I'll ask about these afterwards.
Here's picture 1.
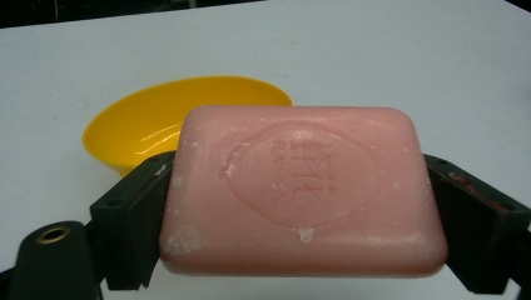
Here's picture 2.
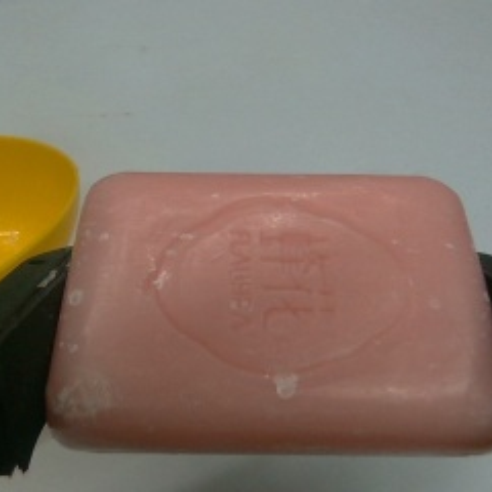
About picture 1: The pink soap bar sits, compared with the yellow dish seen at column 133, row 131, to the right in the photo.
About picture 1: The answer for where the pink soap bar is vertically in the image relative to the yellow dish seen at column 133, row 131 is down.
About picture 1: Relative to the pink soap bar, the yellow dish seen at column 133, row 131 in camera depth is farther.
